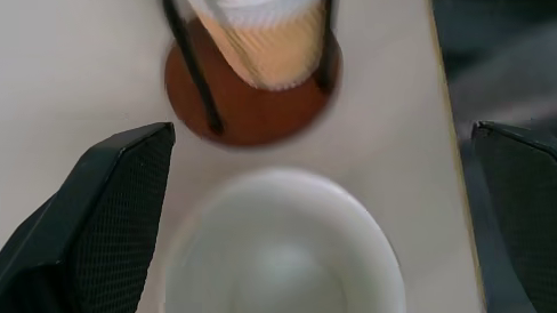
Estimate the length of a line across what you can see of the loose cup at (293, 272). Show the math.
True size ≈ 7.6 cm
Opposite edges: (163, 272), (400, 272)
Size in the image = 400 − 163 = 237 px
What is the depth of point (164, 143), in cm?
9.9
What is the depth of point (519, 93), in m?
0.444
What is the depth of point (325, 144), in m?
0.250
